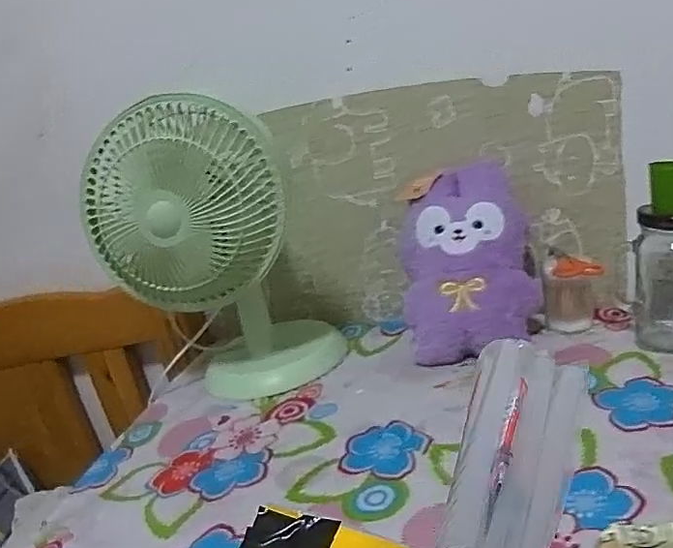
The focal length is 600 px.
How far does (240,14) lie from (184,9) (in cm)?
8.4

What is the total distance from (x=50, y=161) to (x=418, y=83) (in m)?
0.555

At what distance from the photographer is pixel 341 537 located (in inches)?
5.82

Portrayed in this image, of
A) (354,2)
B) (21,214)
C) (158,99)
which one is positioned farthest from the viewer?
(21,214)

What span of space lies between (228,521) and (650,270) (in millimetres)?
435

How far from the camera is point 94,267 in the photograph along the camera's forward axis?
0.858 m

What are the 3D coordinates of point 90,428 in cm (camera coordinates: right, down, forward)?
(-44.5, 23.8, 96.8)

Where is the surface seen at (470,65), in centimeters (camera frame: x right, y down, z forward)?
(13.6, -24.2, 64.1)

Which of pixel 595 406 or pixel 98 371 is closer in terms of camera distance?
pixel 595 406

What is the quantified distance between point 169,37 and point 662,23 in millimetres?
592

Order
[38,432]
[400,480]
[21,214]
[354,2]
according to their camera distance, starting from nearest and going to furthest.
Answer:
[400,480] → [354,2] → [21,214] → [38,432]

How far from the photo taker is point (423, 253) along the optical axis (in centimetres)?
61.4

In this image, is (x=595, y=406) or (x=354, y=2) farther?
(x=354, y=2)

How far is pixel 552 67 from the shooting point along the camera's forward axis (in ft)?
2.007

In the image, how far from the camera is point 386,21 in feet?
2.146

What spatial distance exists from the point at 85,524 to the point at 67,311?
47.5cm

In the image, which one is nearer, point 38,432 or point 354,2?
point 354,2

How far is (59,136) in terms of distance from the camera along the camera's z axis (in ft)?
2.692

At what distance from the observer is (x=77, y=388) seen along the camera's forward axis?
37.34 inches

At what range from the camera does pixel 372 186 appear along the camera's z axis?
2.349ft

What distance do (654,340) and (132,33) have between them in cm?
75.2

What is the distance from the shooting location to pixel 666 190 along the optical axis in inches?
19.23

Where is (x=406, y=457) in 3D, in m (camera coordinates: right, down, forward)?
(0.053, 0.143, 0.449)
